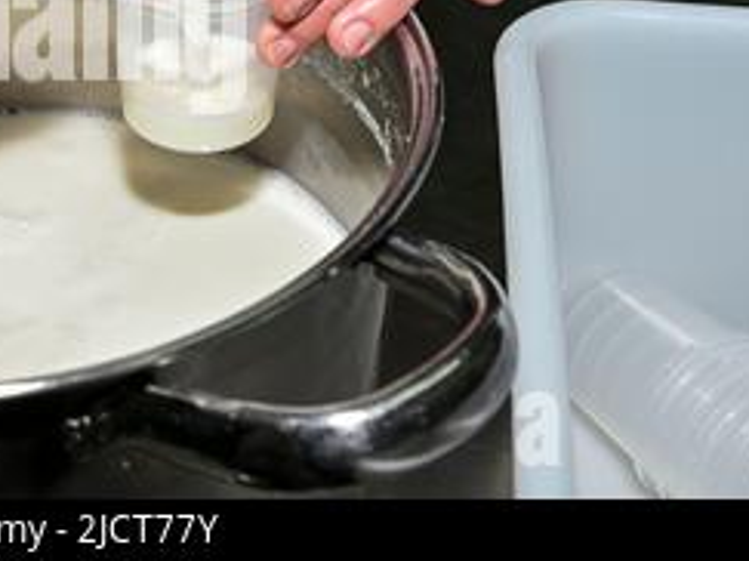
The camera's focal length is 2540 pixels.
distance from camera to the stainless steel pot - 76 cm
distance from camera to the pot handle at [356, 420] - 76 cm
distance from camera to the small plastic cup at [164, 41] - 95 cm
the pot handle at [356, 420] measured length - 13 cm
